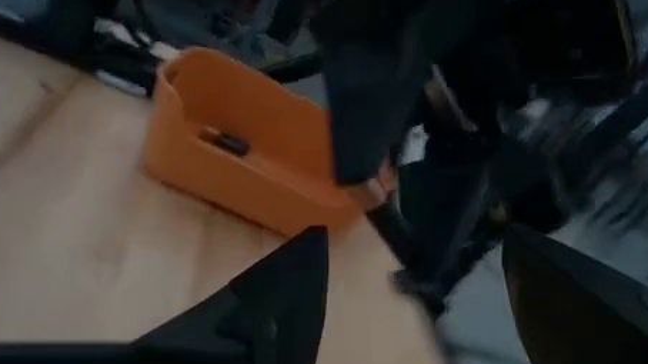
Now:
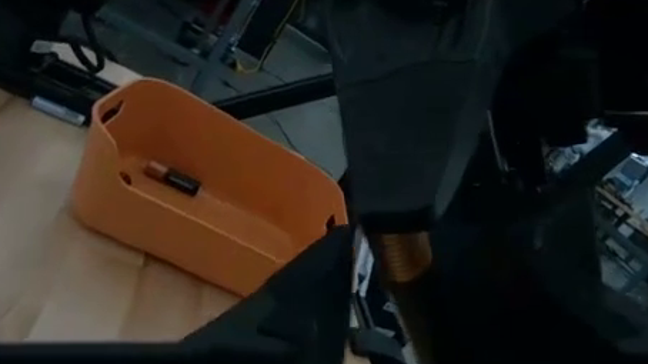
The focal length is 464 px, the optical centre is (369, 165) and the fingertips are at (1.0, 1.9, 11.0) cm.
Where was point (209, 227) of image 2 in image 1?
[267, 178]
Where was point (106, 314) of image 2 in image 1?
[182, 252]
